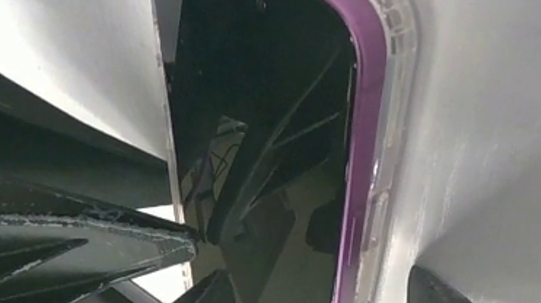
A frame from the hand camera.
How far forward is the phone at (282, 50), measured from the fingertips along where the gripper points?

2.0cm

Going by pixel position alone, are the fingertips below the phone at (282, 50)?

yes

